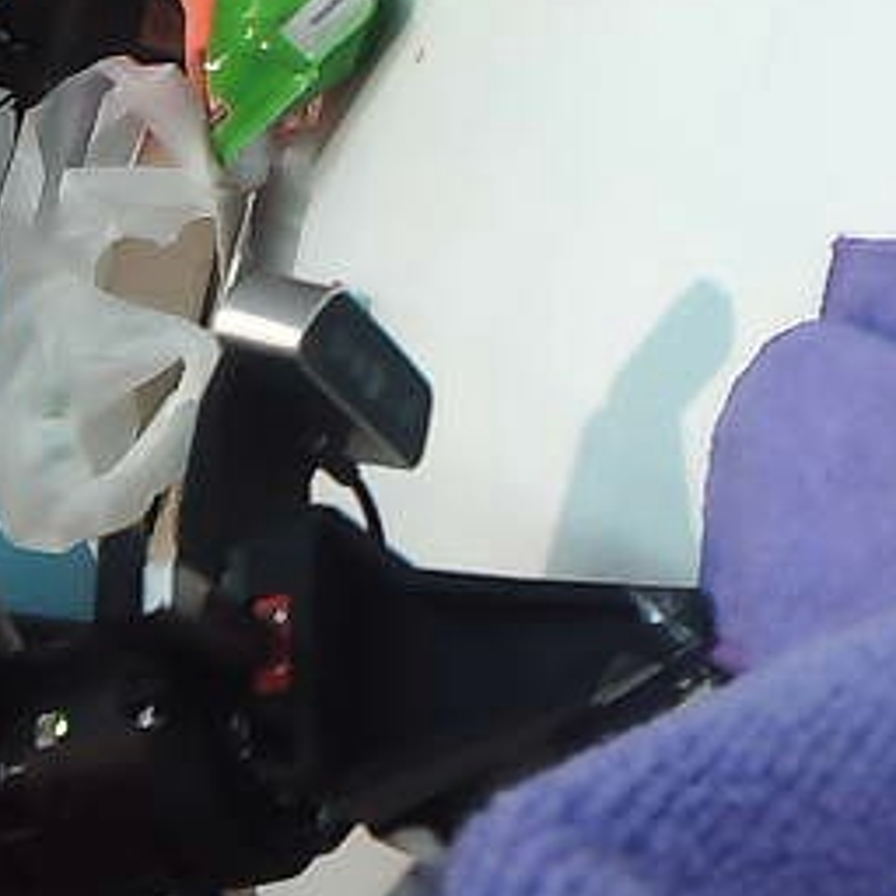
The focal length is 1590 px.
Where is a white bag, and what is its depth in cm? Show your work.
Pixel: (78, 470)
Edge pixels: (95, 538), (106, 62)
Size in pixels = √((106 − 95)² + (538 − 62)²) = 476 px
Actual size ≈ 23.6 cm
Depth = focal length × actual size / size in pixels = 1590 × 23.6 / 476 = 78.8 cm
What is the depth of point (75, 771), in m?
0.313
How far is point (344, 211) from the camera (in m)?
0.735
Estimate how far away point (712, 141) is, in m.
0.451
